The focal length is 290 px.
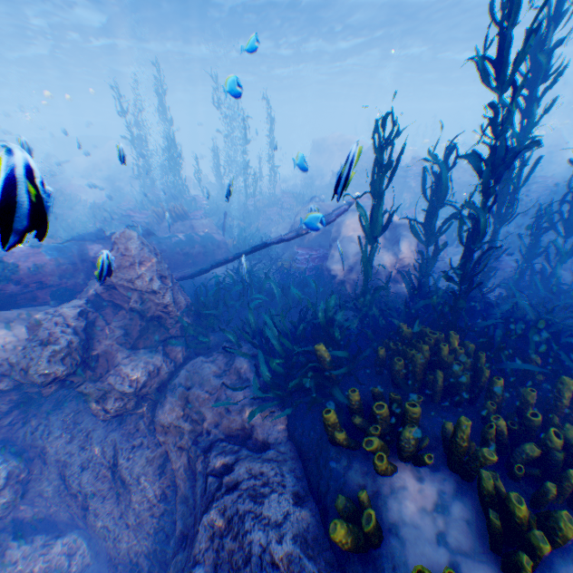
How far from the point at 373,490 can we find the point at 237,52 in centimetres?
3484

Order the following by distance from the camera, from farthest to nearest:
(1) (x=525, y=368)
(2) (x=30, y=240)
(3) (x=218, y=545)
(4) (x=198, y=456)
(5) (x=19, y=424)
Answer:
(2) (x=30, y=240)
(5) (x=19, y=424)
(4) (x=198, y=456)
(1) (x=525, y=368)
(3) (x=218, y=545)

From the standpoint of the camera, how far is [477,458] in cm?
278

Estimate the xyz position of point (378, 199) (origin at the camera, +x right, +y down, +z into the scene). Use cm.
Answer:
(154, -147, 487)

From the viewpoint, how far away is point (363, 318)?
5990 mm

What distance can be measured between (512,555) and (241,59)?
37611 mm

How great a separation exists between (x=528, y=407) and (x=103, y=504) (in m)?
7.22

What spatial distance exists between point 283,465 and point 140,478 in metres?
3.39

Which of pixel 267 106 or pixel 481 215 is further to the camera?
pixel 267 106

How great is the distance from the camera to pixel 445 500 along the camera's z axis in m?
2.77

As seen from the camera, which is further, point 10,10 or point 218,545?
point 10,10

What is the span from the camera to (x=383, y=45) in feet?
87.8

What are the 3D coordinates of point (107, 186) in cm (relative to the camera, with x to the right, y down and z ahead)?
(-1997, -1116, 3238)

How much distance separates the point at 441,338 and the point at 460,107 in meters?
82.0

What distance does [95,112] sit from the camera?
60.4 meters

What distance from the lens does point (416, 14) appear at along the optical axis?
20.9 meters

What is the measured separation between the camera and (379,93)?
48.2 m

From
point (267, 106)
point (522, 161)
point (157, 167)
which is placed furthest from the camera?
point (157, 167)

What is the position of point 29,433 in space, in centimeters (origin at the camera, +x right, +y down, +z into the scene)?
(-553, 317, 623)

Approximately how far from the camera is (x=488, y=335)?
4822 mm

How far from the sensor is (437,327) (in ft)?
16.1

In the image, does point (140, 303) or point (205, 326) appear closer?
point (140, 303)

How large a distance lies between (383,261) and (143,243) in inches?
231
